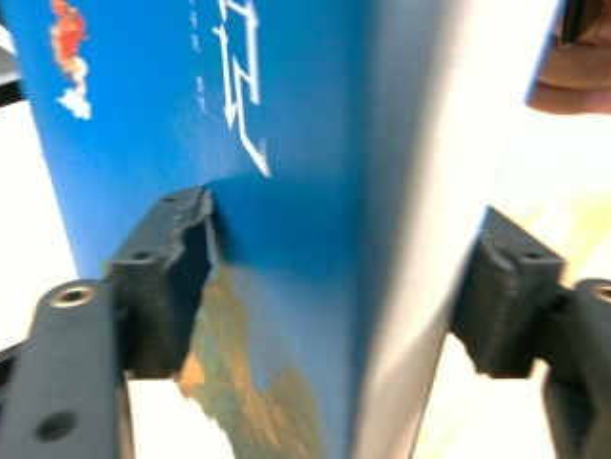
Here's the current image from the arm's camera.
(1) What's the depth to the spot at (8,305)? Roughly is fine.
Solution: Roughly 9 inches.
(2) camera distance: the spot at (411,182) less than the spot at (501,400)?
Solution: yes
(3) Quick one: depth of the spot at (63,117)? Roughly is fine.
Solution: The spot at (63,117) sits about 7 inches away.
(4) Can you tell if the spot at (407,192) is more than 4 inches away from the camera?
Solution: no
(5) Give me the range from the camera to the spot at (165,201). Roughly is fine.
Solution: Maybe 4 inches.
